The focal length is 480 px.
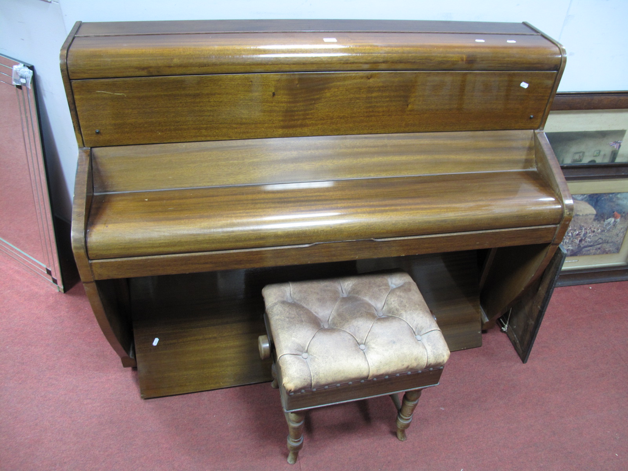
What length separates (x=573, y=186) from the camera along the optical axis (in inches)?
81.0

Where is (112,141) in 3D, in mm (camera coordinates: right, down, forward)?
(-573, -268, 1351)

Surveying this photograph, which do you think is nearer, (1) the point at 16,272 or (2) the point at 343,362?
(2) the point at 343,362

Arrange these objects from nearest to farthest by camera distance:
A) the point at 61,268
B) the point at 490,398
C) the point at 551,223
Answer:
the point at 551,223 → the point at 490,398 → the point at 61,268

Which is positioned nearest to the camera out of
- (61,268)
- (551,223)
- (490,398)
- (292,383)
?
(292,383)

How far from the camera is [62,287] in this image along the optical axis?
6.72 feet

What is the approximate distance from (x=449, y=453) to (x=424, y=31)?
1.35 m

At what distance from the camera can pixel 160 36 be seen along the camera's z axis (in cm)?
133

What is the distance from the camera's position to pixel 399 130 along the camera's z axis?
59.1 inches

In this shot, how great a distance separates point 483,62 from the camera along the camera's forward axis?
4.66 feet

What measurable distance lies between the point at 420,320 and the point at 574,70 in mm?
1279

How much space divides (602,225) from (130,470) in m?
2.15

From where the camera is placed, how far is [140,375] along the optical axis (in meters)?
1.66

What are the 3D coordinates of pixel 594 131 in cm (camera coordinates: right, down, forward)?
(117, -43, 198)

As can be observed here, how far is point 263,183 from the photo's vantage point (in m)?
1.41

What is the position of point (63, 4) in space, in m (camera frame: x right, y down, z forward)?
(-0.78, -0.72, 1.49)

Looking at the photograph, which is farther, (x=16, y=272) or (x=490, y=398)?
(x=16, y=272)

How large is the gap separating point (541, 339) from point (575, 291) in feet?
1.37

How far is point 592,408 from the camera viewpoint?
66.7 inches

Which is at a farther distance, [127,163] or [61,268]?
[61,268]

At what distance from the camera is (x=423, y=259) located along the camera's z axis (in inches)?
73.6

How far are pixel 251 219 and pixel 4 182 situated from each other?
146 cm

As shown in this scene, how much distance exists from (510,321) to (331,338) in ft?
3.34
